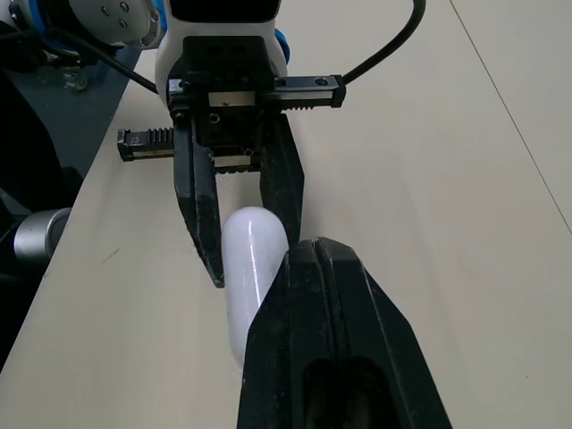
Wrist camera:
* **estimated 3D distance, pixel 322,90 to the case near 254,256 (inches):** 3
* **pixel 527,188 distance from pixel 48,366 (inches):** 14
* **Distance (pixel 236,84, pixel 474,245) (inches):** 8
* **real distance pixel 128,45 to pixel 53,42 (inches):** 2
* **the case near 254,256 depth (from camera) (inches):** 4
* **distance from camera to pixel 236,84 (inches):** 5
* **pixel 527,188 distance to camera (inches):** 11
